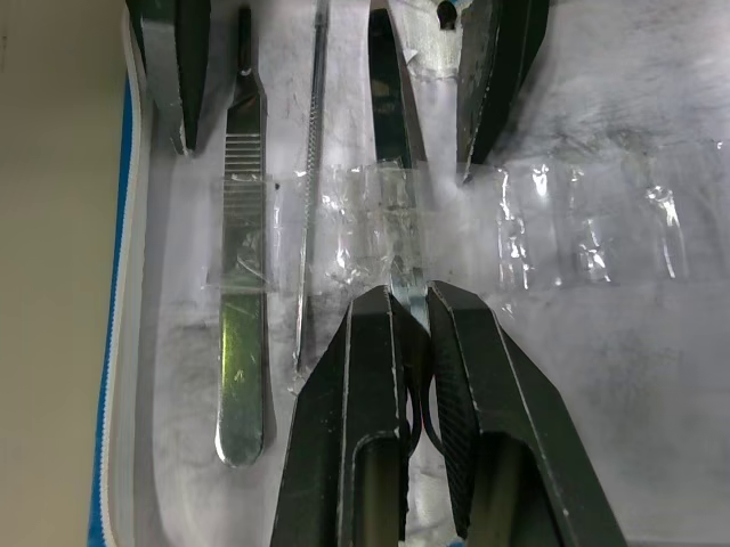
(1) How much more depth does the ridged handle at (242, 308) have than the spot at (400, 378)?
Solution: 4.5 cm
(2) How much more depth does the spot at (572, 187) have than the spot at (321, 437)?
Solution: 5.5 cm
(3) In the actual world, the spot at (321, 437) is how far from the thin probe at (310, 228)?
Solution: 6.5 cm
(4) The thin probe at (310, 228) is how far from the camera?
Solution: 11.6 cm
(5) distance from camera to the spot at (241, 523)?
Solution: 10.2 cm
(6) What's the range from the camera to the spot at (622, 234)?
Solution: 11.4 cm
